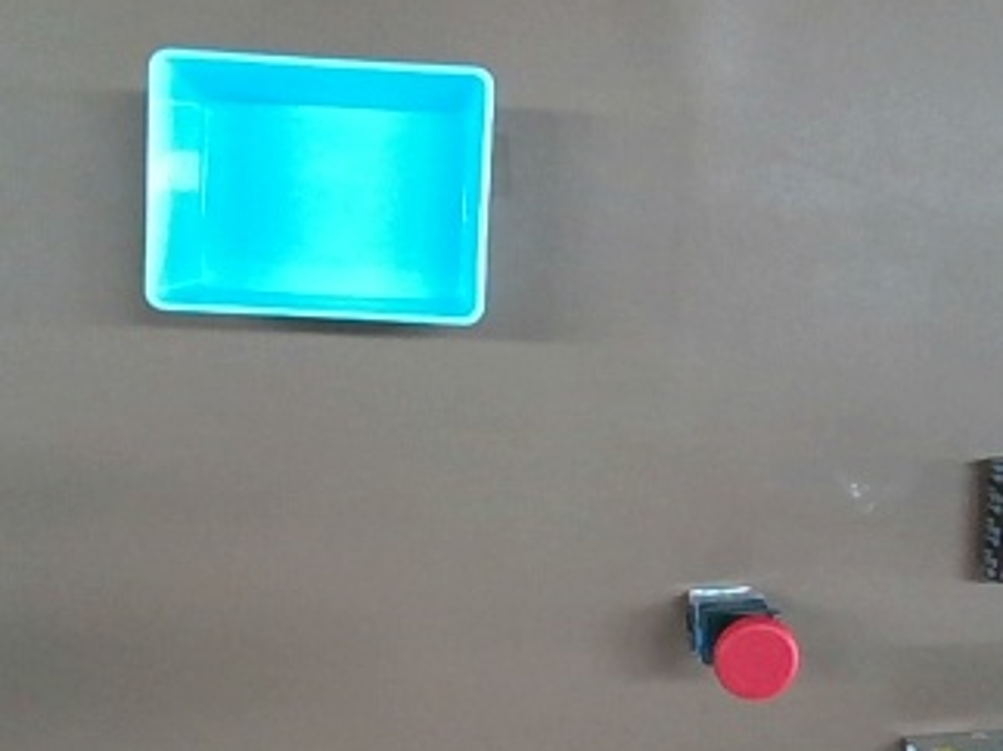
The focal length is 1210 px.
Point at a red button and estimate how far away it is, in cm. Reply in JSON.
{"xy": [756, 656], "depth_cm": 53.5}
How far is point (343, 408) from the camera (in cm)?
59.0
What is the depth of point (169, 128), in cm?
52.1
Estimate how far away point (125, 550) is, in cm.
59.3
